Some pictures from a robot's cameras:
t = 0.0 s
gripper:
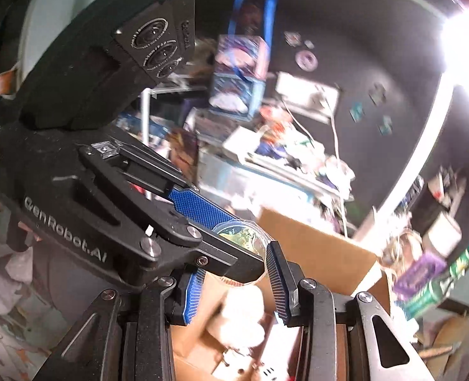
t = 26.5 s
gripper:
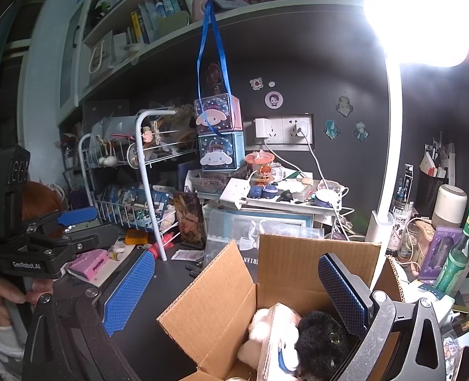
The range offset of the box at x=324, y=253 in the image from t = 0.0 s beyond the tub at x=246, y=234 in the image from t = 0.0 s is 4.9 cm.
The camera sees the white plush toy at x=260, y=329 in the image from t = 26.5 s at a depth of 18.3 cm.
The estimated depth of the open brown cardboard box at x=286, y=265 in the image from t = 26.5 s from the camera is 21.5 cm.
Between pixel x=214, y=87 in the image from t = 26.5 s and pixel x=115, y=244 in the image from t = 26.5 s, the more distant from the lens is pixel x=115, y=244 in the image from t = 26.5 s.
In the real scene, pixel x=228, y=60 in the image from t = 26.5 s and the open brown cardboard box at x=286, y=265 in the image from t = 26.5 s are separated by 53.8 cm, point to point.
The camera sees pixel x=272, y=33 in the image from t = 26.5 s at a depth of 30.8 cm.
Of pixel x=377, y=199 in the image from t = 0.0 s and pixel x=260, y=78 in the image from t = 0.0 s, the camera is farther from pixel x=377, y=199 in the image from t = 0.0 s.
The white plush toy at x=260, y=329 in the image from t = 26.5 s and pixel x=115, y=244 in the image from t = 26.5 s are 52.0 cm apart.
